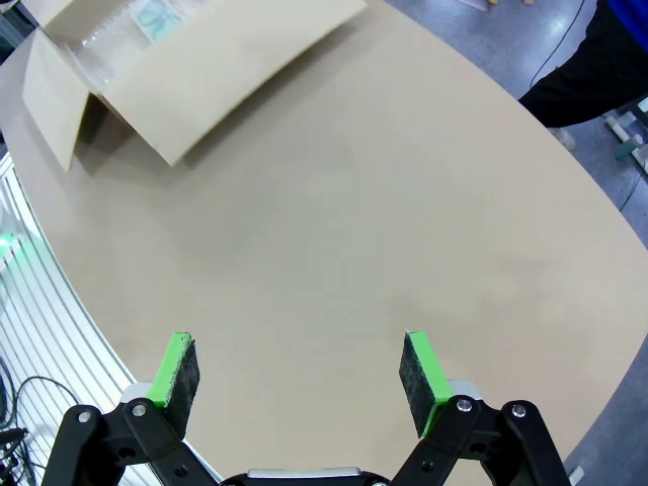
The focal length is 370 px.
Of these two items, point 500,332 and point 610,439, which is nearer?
point 500,332

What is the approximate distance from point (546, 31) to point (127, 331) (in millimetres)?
2155

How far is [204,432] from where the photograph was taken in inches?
14.25

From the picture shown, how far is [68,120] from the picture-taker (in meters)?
0.364

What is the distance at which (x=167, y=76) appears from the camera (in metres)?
0.360

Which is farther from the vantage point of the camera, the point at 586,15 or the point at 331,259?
the point at 586,15

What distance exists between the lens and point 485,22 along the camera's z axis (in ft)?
4.741

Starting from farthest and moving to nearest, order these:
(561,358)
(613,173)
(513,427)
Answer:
(613,173), (561,358), (513,427)

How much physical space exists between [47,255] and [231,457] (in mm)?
513

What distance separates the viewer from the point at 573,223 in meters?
0.391

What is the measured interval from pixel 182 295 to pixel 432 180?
312 millimetres

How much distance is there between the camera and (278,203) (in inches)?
15.72

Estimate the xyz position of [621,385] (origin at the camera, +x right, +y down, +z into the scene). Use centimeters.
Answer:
(117.9, 53.6, 104.3)

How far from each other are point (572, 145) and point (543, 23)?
32.45 inches

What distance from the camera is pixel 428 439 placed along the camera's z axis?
3.21 inches

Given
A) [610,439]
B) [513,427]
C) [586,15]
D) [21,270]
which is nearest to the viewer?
[513,427]

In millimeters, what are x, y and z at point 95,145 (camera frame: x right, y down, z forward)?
(-322, -148, 433)

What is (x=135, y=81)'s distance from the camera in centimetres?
35.0

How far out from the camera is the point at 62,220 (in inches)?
16.32

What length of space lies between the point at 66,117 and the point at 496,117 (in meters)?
0.556

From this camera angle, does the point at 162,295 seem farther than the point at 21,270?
No

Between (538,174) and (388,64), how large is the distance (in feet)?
0.780

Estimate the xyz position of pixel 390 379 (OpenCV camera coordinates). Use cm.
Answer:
(6.9, 13.6, 36.7)
